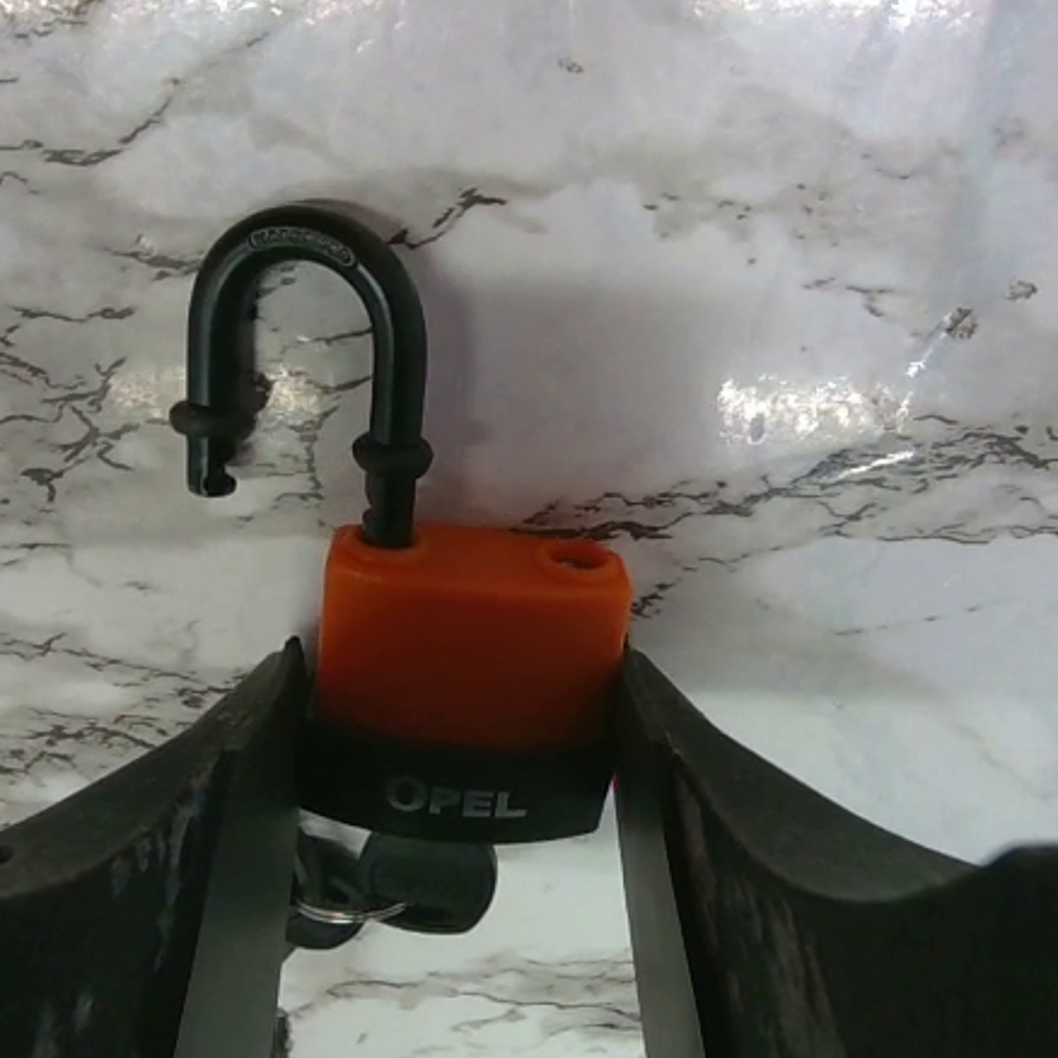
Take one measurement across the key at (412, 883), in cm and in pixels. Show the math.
True span ≈ 2.2 cm
Edges: (359, 878), (493, 893)
Apparent span = √((493 − 359)² + (893 − 878)²) = 135 px
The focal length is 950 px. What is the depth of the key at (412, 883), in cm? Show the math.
Distance = focal length × true span ÷ apparent span = 950 × 2.2 ÷ 135 = 15.5 cm
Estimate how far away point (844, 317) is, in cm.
12.2
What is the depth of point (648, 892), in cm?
10.0
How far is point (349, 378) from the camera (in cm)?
13.0
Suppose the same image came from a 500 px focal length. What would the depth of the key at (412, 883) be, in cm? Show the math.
Distance = focal length × true span ÷ apparent span = 500 × 2.2 ÷ 135 = 8.1 cm
